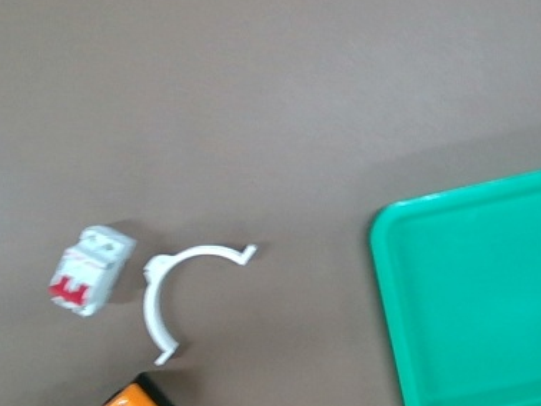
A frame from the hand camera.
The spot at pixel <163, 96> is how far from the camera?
555 mm
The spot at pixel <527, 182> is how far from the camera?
512 mm
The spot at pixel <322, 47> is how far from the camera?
538 mm
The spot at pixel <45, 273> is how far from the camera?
579 mm
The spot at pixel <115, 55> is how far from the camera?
556 mm
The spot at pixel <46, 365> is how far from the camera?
587 mm
